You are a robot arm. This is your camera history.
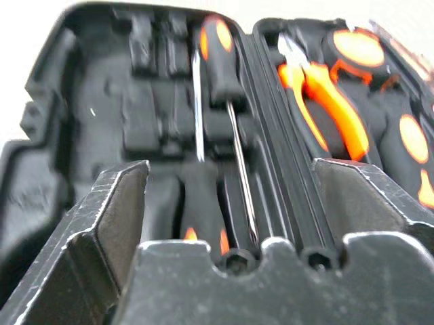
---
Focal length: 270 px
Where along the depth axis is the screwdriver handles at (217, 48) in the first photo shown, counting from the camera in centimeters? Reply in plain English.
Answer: 19.9 cm from the camera.
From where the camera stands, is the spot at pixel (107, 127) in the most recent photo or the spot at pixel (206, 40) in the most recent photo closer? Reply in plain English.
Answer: The spot at pixel (107, 127) in the most recent photo, by the look of it.
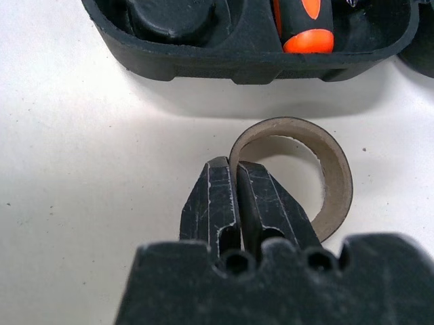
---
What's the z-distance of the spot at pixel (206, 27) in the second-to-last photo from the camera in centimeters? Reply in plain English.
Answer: Maybe 21.3 cm.
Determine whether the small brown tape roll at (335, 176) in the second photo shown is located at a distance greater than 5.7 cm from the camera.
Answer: Yes.
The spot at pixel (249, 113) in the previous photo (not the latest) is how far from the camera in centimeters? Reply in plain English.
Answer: I'd say 17.4 cm.
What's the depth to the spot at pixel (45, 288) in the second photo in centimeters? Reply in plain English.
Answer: It's 9.6 cm away.
